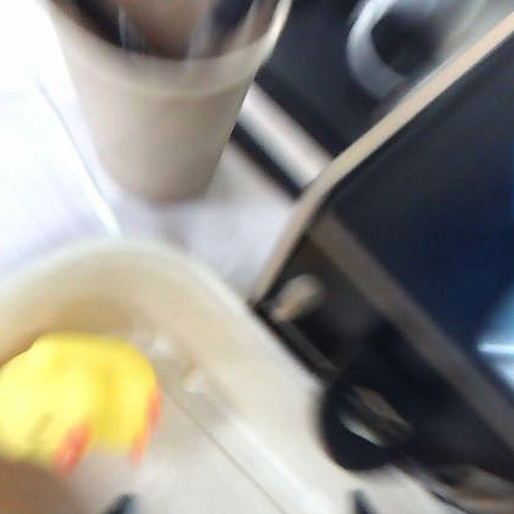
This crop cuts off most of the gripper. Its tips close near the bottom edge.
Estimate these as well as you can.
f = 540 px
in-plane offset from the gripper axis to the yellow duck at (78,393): 6.2 centimetres left, 3.7 centimetres down
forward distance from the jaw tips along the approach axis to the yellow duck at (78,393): 6.6 centimetres
